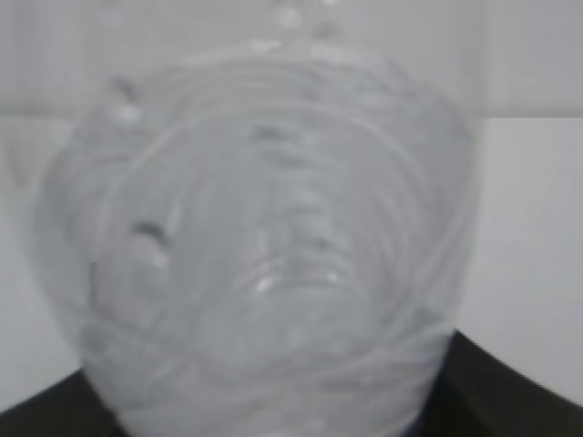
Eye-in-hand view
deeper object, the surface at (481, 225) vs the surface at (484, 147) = surface at (484, 147)
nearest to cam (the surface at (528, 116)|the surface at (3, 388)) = surface at (3, 388)
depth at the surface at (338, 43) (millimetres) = 413
